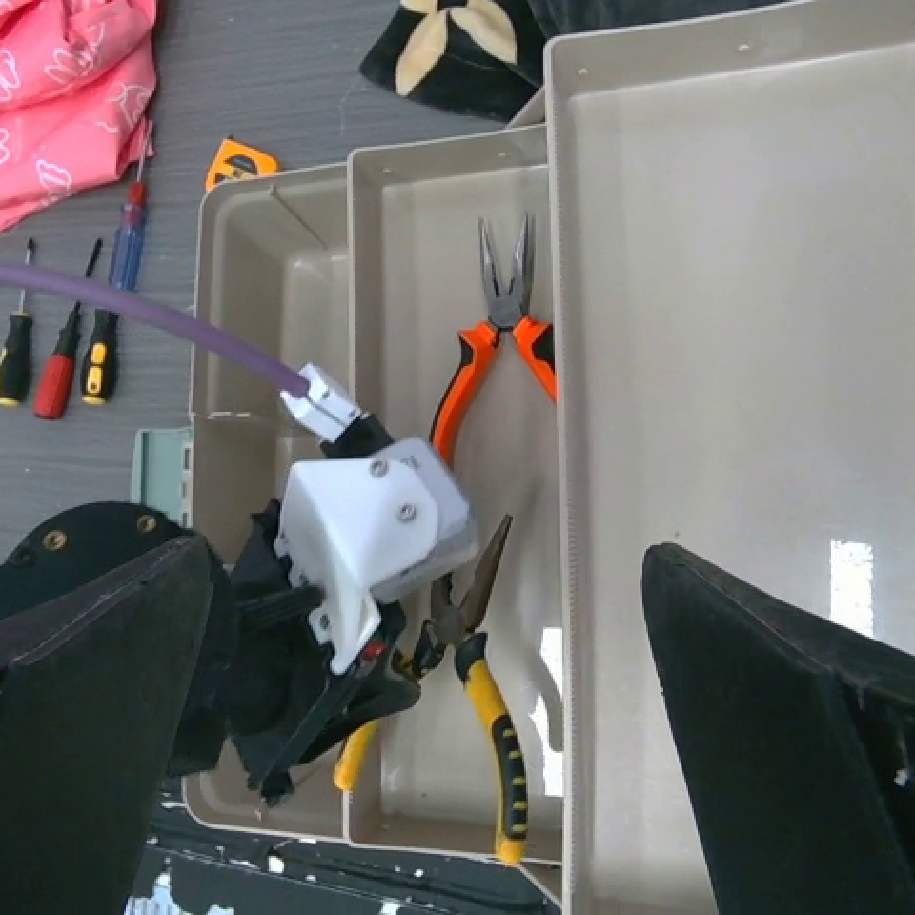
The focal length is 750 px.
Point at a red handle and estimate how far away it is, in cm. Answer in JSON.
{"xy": [60, 370], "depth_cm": 65.1}
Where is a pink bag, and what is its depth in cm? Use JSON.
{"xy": [35, 86], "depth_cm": 62.2}
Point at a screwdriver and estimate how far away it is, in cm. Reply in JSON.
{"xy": [14, 370], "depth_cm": 66.3}
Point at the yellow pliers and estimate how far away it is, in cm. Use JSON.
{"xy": [454, 624], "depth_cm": 35.6}
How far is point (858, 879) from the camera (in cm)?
7.4
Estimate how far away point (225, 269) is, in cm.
53.6
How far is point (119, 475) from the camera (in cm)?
64.3
